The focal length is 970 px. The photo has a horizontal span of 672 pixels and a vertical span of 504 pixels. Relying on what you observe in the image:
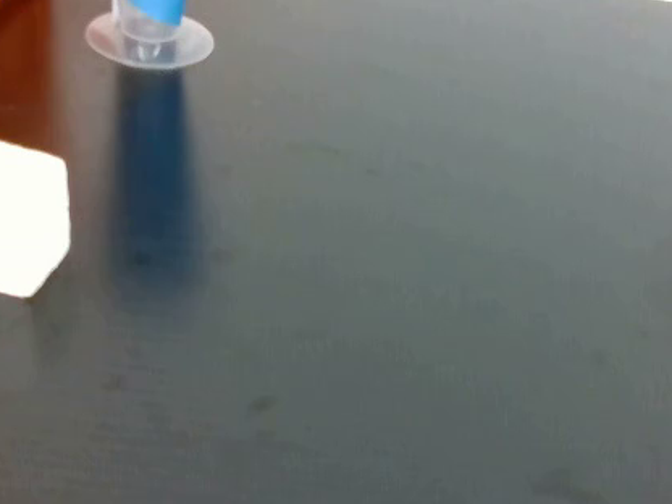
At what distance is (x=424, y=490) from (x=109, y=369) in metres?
0.093

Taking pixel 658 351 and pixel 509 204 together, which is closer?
pixel 658 351

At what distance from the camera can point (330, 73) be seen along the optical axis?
0.441m

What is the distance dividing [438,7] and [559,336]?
0.267 meters

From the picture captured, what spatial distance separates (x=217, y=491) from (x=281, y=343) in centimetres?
6.0

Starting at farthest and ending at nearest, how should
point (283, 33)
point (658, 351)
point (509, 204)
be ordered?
1. point (283, 33)
2. point (509, 204)
3. point (658, 351)

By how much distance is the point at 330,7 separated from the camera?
0.502 m

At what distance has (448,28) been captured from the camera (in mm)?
501

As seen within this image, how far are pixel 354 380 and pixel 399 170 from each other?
0.405 feet

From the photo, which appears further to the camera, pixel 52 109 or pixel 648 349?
pixel 52 109

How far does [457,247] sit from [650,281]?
6.9 centimetres

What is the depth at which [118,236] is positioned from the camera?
32.1 centimetres

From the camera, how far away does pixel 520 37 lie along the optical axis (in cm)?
50.4

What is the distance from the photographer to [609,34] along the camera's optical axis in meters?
0.523

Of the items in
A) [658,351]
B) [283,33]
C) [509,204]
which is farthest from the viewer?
[283,33]

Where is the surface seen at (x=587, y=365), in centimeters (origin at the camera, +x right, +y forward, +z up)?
(7.8, 29.5, -3.5)

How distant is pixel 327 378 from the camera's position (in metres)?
0.277

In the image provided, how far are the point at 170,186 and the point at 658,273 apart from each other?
17.6 cm

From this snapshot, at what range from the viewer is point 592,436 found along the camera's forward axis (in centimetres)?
27.0

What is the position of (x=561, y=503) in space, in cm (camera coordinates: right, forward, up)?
(5.9, 24.9, -6.6)

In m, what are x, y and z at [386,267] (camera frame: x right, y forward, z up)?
(0.017, 0.326, -0.005)

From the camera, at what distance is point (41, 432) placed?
24.9 centimetres

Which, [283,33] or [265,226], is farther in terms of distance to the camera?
[283,33]
